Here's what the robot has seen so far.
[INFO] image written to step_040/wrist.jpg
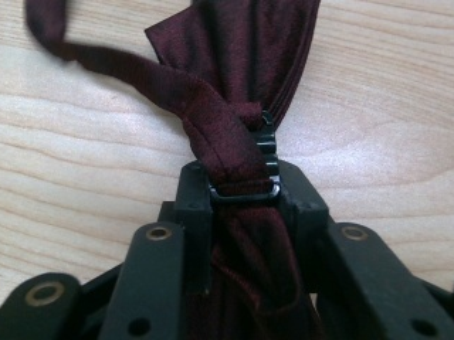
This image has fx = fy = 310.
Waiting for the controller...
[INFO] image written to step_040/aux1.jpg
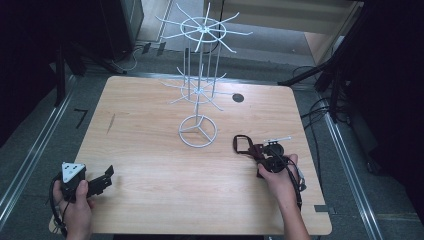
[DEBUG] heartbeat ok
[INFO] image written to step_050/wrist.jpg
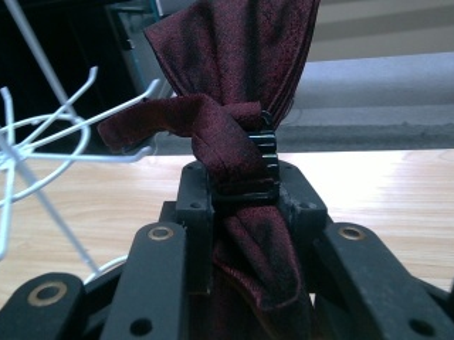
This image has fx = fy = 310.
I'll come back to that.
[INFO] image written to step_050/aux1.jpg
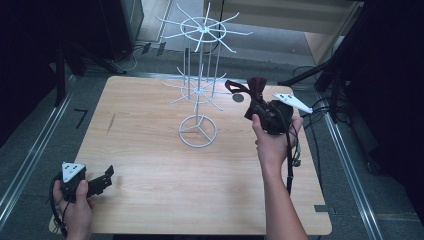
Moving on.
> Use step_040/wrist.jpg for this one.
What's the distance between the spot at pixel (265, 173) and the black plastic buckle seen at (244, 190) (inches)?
~0.3 inches.
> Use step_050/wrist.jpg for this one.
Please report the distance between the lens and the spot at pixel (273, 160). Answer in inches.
~3.7 inches.
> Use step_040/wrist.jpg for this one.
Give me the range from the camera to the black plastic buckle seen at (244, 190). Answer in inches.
~3.4 inches.
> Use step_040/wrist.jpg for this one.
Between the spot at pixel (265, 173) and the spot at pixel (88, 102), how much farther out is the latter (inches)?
~1.2 inches.
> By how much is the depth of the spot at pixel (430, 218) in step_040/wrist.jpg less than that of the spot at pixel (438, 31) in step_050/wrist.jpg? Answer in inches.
44.0 inches.
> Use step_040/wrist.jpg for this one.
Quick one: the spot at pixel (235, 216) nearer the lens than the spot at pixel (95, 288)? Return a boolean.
False
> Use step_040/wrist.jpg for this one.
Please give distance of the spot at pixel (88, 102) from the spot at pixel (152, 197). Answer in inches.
~1.8 inches.
